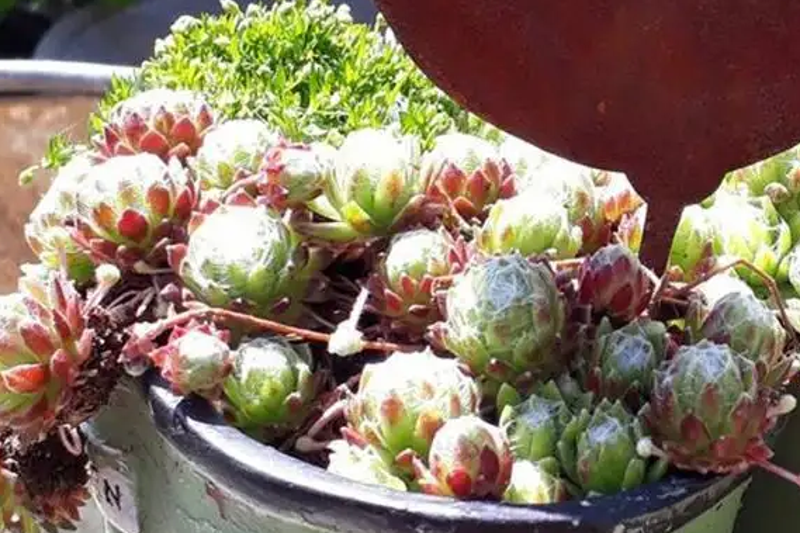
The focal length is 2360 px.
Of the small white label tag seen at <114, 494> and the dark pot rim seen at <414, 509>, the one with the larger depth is the small white label tag.
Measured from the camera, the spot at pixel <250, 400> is 53 cm away.
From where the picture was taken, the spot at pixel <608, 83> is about 55 cm away.
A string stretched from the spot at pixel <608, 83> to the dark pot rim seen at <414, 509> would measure 11 cm.
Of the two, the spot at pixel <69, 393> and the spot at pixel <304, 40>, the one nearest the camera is the spot at pixel <69, 393>.
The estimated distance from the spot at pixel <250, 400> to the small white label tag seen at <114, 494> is 8 cm.
